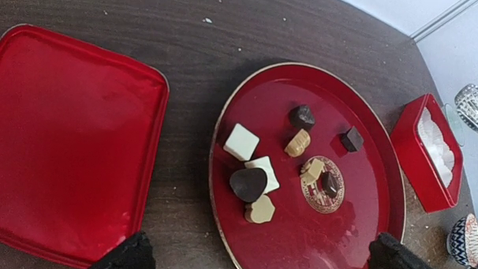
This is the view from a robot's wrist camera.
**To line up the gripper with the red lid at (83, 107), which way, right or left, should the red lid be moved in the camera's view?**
Right

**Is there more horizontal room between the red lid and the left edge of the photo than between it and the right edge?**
No

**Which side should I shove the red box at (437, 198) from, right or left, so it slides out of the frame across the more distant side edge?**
Right

